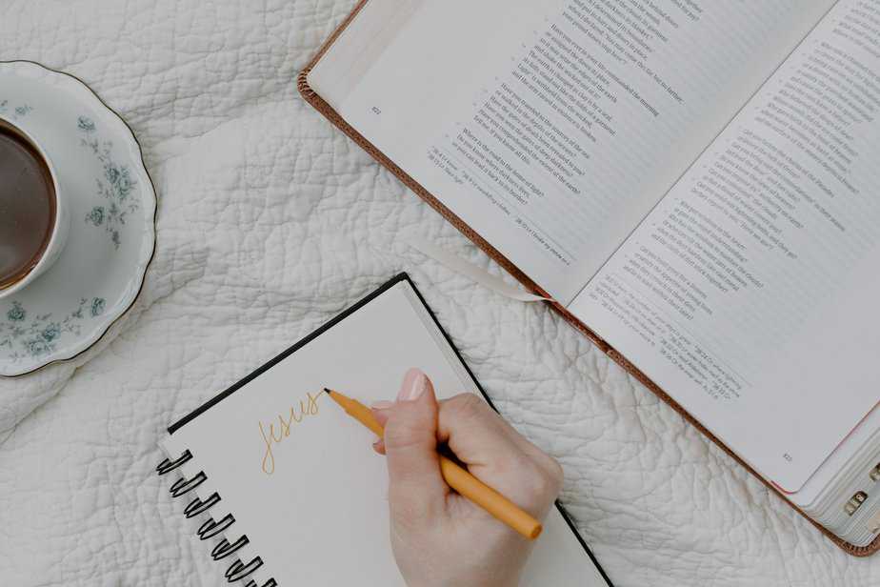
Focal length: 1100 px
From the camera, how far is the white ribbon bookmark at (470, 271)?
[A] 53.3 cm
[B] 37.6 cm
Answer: A
